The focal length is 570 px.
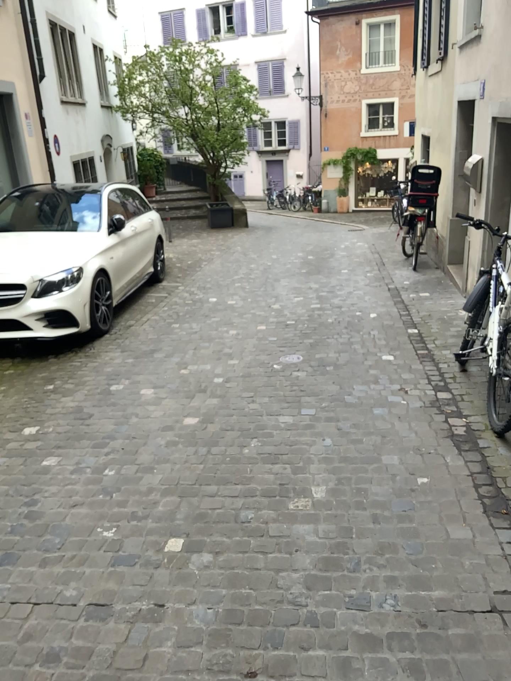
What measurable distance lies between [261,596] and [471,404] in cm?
204

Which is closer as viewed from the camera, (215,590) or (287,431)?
(215,590)

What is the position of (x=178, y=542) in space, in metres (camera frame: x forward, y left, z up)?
(2.44, 0.33, -0.90)

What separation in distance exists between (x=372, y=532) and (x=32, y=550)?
1461 millimetres

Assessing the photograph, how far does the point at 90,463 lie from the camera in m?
3.17

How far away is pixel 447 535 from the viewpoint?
2.38 meters

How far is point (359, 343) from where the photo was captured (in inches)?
194

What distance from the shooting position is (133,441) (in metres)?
3.40

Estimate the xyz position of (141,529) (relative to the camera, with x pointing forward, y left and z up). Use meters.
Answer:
(2.55, 0.51, -0.88)

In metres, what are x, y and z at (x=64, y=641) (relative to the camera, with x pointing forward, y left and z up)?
(1.95, 0.65, -1.06)

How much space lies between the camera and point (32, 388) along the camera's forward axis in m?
4.40

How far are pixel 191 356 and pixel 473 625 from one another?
3292mm

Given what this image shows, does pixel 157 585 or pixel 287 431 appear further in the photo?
pixel 287 431

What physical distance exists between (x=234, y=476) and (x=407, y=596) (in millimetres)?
1118

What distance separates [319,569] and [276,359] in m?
2.56

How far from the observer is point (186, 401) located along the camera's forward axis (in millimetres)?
3938

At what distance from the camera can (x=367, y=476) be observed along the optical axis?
2855 mm

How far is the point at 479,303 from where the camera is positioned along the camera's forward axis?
11.9 ft

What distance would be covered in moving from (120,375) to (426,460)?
2.52 m

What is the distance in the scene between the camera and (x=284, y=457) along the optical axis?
3100mm

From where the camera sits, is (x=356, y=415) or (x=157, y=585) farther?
(x=356, y=415)
